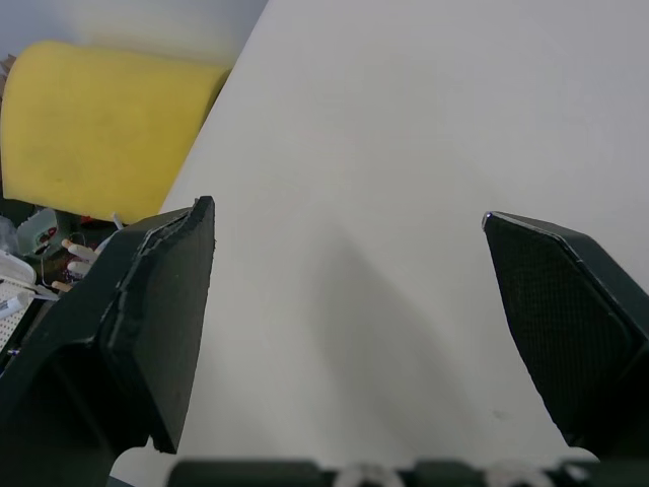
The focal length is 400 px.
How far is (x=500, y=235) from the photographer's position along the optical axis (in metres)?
0.09

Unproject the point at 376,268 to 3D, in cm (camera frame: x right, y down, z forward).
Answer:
(1.9, 0.9, 14.5)

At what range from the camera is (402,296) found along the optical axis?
0.13 metres

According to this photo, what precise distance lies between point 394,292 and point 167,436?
89 mm

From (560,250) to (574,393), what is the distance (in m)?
0.02

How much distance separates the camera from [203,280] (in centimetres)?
8.7

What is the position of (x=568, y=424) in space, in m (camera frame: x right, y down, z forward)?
(0.042, 0.032, 0.069)

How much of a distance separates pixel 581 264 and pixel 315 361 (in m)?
0.10

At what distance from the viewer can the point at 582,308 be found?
0.212ft

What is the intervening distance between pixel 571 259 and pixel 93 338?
0.07 metres

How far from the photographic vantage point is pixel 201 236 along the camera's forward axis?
0.08 metres

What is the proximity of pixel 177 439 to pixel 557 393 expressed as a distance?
0.07 meters

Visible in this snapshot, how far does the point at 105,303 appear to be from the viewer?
0.06 meters

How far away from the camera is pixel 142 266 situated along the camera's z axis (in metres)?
0.06

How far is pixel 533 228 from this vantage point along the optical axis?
0.08 meters

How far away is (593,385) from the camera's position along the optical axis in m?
0.06

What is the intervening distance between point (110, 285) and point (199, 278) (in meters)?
0.03

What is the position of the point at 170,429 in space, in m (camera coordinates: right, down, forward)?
(-0.026, 0.031, 0.065)
